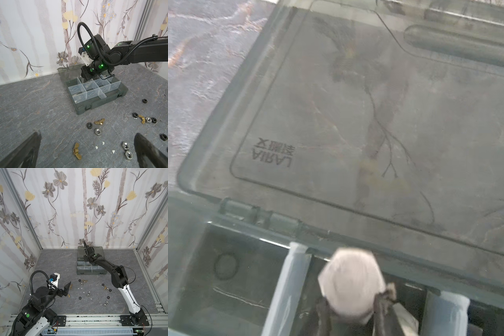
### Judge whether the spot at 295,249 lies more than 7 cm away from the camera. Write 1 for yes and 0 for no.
1

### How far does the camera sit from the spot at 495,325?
~14.7 cm

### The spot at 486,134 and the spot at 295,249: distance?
~15.3 cm

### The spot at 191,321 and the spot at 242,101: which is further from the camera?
The spot at 242,101

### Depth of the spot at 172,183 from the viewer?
~18.9 cm

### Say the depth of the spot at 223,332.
~15.8 cm

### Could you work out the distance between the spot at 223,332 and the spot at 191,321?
~2.1 cm

